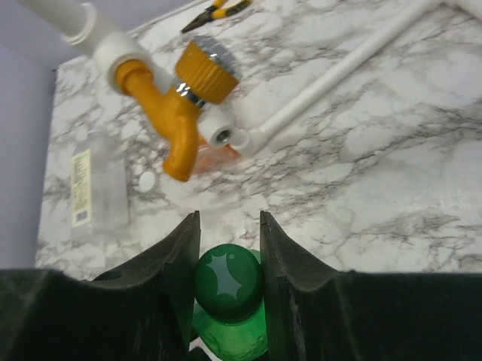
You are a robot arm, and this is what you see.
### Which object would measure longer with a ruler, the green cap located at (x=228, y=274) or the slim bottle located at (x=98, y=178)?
the slim bottle

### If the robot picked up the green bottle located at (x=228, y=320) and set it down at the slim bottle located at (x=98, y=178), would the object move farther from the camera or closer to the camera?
farther

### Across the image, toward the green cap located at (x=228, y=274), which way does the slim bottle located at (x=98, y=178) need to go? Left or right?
right

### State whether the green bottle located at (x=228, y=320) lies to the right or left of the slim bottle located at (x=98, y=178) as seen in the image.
right

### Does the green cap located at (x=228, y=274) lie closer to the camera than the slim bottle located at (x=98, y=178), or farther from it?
closer

